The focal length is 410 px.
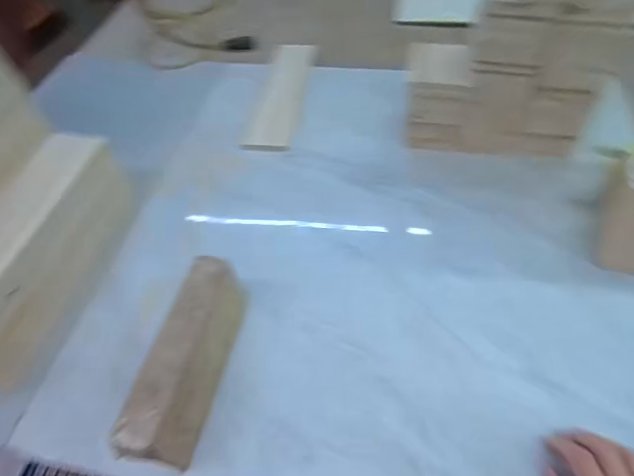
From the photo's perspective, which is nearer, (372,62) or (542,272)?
(542,272)

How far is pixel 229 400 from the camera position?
47.4 cm

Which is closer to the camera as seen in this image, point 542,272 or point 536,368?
point 536,368

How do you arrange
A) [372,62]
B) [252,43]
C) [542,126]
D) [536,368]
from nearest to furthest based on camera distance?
[536,368] < [542,126] < [252,43] < [372,62]

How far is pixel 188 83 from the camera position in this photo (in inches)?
32.15

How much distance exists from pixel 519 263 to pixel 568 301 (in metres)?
0.073

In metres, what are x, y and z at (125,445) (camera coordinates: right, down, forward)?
(-0.171, 0.186, 0.364)

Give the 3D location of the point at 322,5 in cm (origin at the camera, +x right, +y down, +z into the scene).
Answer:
(1.6, -73.5, 128.5)

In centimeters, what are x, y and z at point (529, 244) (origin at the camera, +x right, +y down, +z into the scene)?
(29.2, 0.9, 55.9)

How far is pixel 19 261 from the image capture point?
1.608 feet

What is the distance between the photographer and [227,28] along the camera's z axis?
1.143m

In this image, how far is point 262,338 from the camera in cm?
51.4

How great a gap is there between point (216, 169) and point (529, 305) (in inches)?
21.07

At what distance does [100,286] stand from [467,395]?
501mm

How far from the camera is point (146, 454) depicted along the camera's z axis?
14.41 inches

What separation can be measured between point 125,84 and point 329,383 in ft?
2.205

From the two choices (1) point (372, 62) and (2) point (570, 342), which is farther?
(1) point (372, 62)

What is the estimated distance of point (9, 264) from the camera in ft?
1.562

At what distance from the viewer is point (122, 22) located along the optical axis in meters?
1.066

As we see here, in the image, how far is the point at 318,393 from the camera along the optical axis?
47.3cm

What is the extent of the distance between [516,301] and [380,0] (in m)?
1.140

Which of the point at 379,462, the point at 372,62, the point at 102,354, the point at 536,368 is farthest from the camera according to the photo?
the point at 372,62

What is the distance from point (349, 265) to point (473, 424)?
0.242 meters
